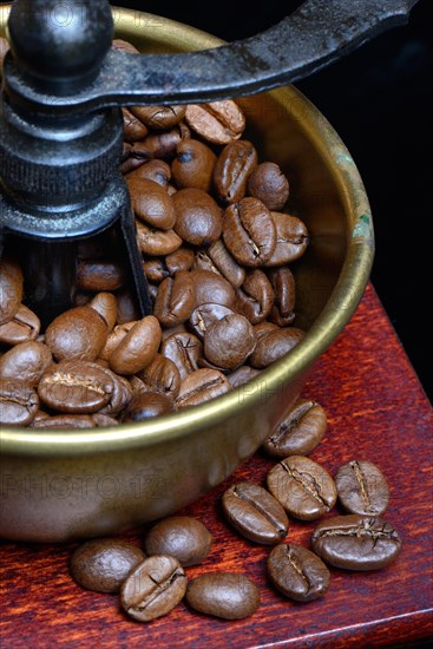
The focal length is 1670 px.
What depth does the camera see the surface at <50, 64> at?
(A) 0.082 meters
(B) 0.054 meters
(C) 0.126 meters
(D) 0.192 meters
D
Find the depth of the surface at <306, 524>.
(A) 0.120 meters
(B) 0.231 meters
B
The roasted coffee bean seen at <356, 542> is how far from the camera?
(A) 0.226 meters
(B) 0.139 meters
A
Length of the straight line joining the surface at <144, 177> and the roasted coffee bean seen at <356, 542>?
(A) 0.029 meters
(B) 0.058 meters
B
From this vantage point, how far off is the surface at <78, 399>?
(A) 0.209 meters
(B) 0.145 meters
A
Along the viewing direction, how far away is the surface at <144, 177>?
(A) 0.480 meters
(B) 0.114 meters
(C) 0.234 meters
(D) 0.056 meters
C
